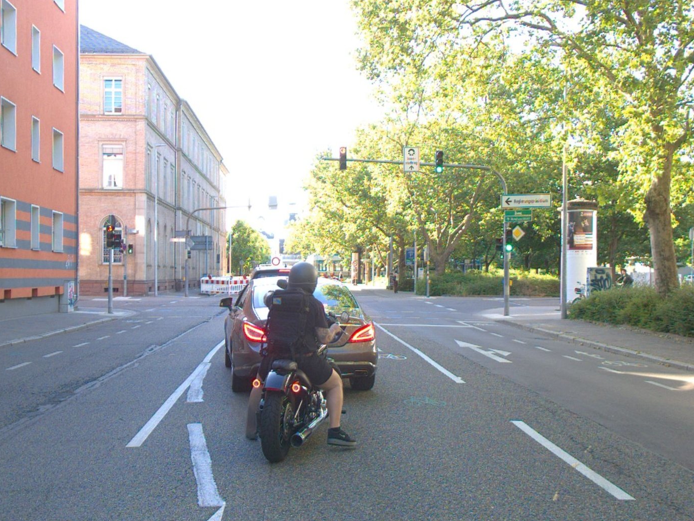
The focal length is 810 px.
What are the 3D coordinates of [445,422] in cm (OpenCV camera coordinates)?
(101, 160, 843)

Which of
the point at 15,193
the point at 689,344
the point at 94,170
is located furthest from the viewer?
the point at 94,170

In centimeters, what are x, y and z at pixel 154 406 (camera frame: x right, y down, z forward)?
(-221, 160, 924)

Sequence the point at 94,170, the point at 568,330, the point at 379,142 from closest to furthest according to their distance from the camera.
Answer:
the point at 568,330 < the point at 94,170 < the point at 379,142

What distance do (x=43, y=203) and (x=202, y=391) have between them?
60.4 feet

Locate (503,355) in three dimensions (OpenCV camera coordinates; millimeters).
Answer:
(3001, 1736, 15751)

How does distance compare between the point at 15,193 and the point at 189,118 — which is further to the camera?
the point at 189,118

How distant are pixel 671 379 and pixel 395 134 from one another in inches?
1628

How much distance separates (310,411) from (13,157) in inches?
802

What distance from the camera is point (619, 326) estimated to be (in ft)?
73.5

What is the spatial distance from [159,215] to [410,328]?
33192mm

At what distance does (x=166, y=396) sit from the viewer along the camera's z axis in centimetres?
992

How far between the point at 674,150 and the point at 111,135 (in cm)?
3468

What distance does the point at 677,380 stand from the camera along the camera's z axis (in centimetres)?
1264

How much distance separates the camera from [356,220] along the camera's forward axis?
7294cm

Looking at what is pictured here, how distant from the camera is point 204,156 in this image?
75923 mm

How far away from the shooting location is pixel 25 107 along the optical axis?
81.8 feet

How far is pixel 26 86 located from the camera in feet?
81.8

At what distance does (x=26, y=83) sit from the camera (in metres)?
24.9

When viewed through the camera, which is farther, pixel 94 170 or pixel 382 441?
pixel 94 170

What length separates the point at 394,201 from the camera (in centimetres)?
5844

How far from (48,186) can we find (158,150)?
1016 inches

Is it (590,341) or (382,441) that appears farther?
(590,341)
